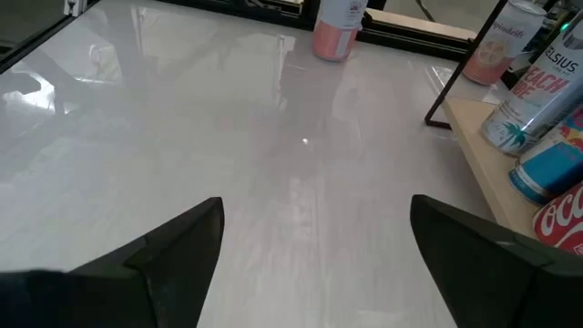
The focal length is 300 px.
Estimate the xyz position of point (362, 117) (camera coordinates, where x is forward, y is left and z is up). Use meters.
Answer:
(0.387, -0.095, 0.061)

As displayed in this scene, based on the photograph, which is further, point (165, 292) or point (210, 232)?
point (210, 232)

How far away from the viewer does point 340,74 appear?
451 millimetres

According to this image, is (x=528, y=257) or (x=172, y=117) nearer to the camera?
(x=528, y=257)

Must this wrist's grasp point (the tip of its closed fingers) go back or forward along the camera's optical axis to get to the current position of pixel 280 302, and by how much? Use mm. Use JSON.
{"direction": "forward", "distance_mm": 107}

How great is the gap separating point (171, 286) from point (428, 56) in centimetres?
61.2

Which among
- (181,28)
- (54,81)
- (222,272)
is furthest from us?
(181,28)

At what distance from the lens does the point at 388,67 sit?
1.619 ft

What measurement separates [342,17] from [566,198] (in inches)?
13.08

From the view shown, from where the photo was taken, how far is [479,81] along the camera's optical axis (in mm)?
500

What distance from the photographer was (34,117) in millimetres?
291

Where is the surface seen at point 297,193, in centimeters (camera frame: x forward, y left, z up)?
(28.5, -0.7, -2.9)

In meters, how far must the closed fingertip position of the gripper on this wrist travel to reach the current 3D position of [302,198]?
0.175

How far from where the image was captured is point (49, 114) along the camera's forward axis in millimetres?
297

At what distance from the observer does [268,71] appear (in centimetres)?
42.0

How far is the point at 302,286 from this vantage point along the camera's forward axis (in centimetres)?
22.7

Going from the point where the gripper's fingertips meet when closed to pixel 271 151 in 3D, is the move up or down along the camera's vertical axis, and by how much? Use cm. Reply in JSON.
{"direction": "up", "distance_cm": 3.2}

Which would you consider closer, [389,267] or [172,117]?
[389,267]

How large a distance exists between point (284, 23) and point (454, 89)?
0.311 meters

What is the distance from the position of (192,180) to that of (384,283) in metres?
0.190

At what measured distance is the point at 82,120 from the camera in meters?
0.299

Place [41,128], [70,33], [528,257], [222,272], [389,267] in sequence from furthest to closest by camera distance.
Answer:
[70,33] > [41,128] > [389,267] > [222,272] > [528,257]

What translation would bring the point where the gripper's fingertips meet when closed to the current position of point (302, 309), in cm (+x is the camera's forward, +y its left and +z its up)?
(10.6, 0.1, -8.8)

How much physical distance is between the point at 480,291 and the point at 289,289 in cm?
17.0

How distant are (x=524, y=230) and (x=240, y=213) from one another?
0.787 ft

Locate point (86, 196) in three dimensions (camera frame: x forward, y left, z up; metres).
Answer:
(0.245, 0.170, -0.027)

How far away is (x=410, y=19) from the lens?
2.116 ft
